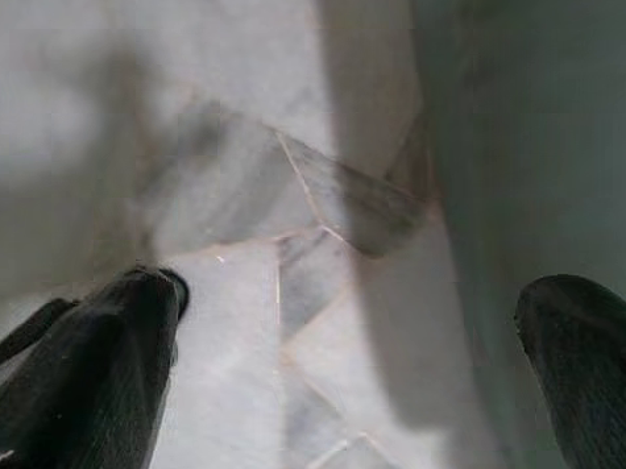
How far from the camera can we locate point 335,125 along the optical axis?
0.662m

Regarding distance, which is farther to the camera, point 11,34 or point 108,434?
point 11,34

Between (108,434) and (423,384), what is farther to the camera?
(423,384)

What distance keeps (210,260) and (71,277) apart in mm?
162

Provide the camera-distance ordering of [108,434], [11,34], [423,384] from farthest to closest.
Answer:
[423,384], [11,34], [108,434]

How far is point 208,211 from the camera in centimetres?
64.4

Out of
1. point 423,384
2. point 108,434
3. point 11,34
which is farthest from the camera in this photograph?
point 423,384

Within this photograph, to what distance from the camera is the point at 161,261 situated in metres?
0.639

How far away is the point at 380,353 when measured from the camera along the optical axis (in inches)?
27.08

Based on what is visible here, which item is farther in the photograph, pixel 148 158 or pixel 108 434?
pixel 148 158

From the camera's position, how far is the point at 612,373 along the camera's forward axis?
0.237 ft

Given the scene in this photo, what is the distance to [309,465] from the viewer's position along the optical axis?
2.245 feet

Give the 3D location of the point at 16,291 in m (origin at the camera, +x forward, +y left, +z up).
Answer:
(0.619, 0.345, -0.067)

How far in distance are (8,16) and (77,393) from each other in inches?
26.17

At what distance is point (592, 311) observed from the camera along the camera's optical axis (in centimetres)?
8.3

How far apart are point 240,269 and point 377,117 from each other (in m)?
0.250

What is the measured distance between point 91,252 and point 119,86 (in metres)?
0.194

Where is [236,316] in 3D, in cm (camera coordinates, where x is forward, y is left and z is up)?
(65.7, 9.4, -10.0)

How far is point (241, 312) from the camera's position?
65.7 cm

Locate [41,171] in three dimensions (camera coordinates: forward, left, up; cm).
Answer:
(61.3, 31.0, 7.1)

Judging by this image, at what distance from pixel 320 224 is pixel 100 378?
60.2cm

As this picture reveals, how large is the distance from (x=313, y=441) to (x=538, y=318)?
63.9 centimetres

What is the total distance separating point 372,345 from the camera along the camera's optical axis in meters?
0.686
